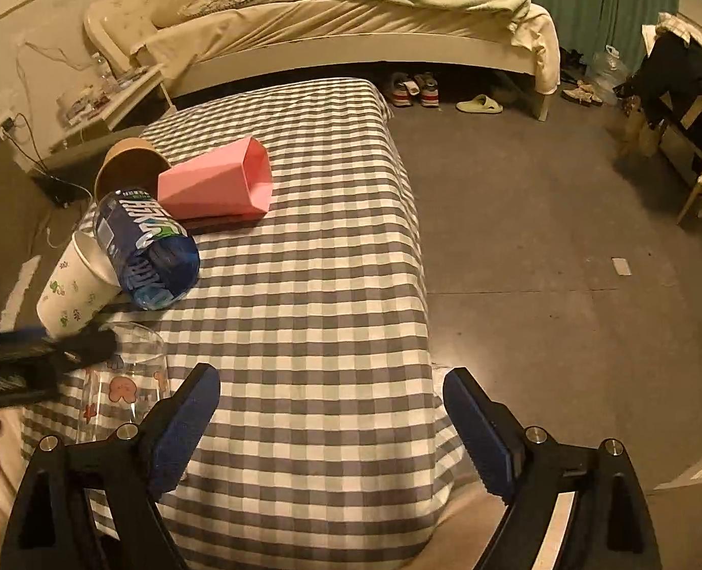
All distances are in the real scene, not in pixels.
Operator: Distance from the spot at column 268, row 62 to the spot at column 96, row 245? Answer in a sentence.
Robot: Between the spot at column 96, row 245 and the spot at column 268, row 62, the distance is 48.8 in.
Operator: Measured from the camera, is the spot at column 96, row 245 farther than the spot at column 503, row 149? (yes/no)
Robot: no
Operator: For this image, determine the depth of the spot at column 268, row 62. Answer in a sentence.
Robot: The estimated depth of the spot at column 268, row 62 from the camera is 41.3 in.
